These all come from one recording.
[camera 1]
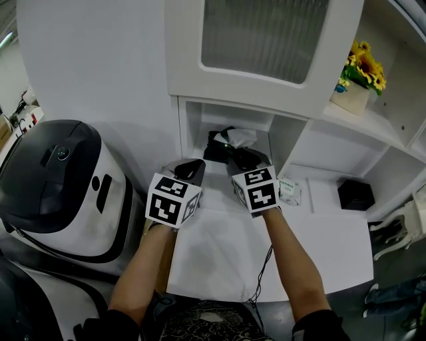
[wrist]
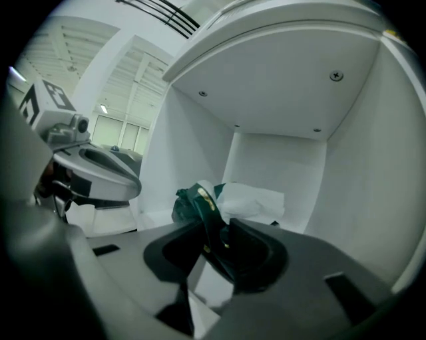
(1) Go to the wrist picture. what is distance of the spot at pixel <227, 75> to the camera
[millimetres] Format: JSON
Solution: {"result_mm": 103}
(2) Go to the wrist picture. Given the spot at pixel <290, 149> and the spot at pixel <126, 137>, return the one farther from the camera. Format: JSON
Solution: {"result": "spot at pixel <126, 137>"}
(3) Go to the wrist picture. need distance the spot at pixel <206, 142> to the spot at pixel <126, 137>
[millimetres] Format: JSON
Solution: {"result_mm": 7074}
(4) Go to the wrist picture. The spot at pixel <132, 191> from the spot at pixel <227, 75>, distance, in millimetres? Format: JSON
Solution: {"result_mm": 183}
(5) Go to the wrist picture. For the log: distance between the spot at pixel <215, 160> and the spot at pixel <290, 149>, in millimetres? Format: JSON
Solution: {"result_mm": 194}
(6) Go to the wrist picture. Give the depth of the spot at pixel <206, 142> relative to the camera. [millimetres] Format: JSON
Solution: {"result_mm": 231}
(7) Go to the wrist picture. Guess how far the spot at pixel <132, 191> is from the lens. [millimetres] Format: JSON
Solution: {"result_mm": 94}
